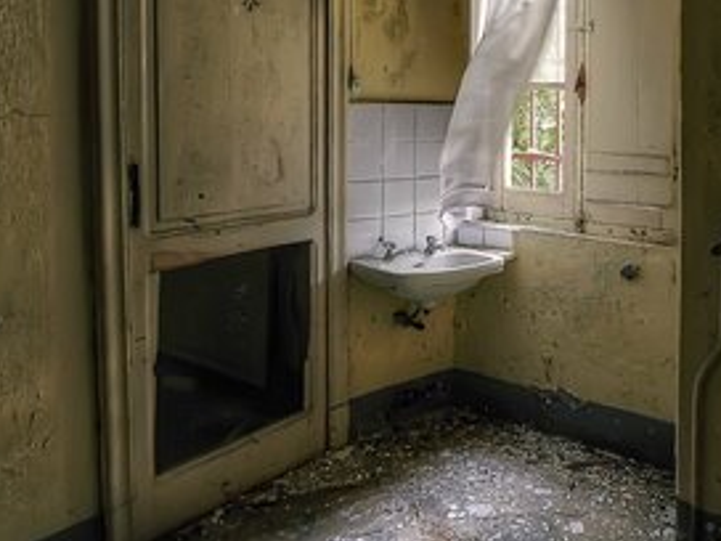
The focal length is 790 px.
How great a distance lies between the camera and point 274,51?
8.82 ft

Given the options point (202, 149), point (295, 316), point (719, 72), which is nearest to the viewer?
point (719, 72)

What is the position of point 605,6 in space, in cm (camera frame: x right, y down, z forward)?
(93, -101, 281)

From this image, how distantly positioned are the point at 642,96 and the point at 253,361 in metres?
1.75

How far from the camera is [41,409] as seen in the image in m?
2.33

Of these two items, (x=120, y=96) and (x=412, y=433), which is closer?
(x=120, y=96)

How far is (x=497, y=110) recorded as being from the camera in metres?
3.05

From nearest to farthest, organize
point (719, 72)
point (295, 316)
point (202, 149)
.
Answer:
point (719, 72) → point (202, 149) → point (295, 316)

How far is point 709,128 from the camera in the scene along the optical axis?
2.01 m

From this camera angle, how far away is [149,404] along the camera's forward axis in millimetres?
2550

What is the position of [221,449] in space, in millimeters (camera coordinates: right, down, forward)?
(-424, 570, 2801)

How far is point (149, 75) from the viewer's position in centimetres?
237

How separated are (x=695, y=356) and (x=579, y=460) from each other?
941 mm

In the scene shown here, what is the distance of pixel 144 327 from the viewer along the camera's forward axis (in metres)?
2.49

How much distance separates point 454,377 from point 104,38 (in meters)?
2.03

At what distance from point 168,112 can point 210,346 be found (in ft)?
3.41

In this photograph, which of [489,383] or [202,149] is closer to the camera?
[202,149]

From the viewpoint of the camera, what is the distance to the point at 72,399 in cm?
240

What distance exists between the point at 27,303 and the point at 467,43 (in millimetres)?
1909

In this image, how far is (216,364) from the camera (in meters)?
3.19

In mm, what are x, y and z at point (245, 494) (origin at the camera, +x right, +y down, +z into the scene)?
(-354, 734, 2866)

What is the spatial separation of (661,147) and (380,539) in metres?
1.63

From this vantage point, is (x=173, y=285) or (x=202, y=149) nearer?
(x=202, y=149)
